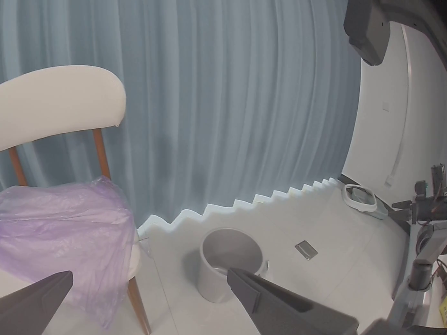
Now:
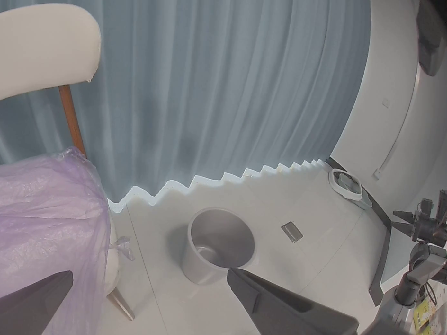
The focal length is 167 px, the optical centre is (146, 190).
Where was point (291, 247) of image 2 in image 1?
[306, 264]
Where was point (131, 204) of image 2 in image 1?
[149, 230]
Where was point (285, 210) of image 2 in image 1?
[298, 231]
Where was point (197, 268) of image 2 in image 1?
[211, 286]
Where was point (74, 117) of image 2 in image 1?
[103, 152]
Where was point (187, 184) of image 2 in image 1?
[201, 212]
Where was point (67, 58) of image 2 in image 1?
[102, 109]
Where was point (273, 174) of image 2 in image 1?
[285, 199]
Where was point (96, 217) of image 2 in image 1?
[124, 222]
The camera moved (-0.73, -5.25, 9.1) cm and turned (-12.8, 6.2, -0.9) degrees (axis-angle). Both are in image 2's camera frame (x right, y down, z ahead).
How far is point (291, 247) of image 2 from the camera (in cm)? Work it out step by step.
Same point in image 1: (306, 264)
Lens distortion: too large to triangulate
Estimated depth: about 67.5 cm
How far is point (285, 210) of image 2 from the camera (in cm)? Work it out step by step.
Same point in image 1: (298, 231)
Lens distortion: too large to triangulate
Estimated depth: about 85.5 cm
